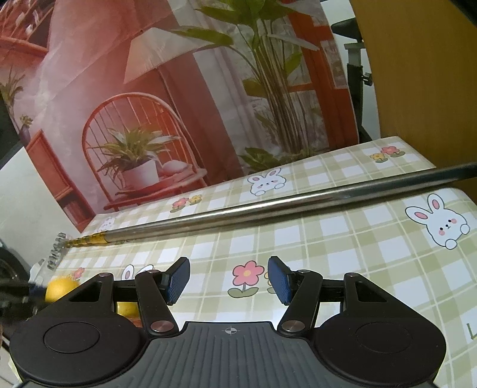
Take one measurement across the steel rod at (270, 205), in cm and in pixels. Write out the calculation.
Actual size ≈ 2.8 cm
Edge pixels: (269, 199), (273, 218)
Size in pixels = √((273 - 269)² + (218 - 199)²) = 19 px
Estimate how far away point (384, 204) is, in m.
0.253
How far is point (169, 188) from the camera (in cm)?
74.1
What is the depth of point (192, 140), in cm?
63.9
